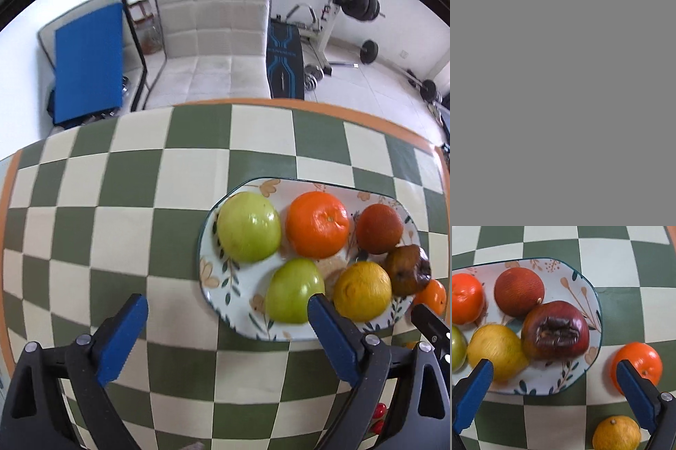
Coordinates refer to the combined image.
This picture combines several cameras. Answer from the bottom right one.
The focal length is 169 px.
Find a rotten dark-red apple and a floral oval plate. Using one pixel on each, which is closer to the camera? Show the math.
Rotten dark-red apple: pixel (555, 334), depth: about 13.8 cm
Floral oval plate: pixel (577, 282), depth: about 18.9 cm
Compare the depths: 13.8 < 18.9
Answer: rotten dark-red apple
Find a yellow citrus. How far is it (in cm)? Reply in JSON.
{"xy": [496, 350], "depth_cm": 14.8}
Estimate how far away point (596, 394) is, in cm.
19.1
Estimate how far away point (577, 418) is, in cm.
18.7
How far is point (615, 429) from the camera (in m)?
0.142
